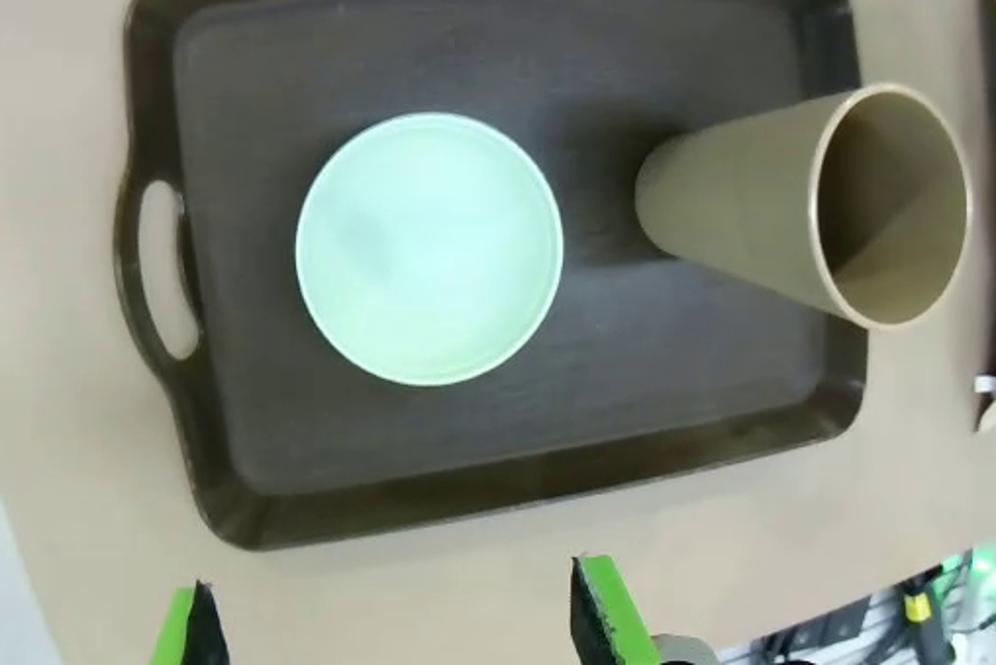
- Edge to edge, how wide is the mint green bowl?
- 0.115 meters
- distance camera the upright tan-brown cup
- 0.205 meters
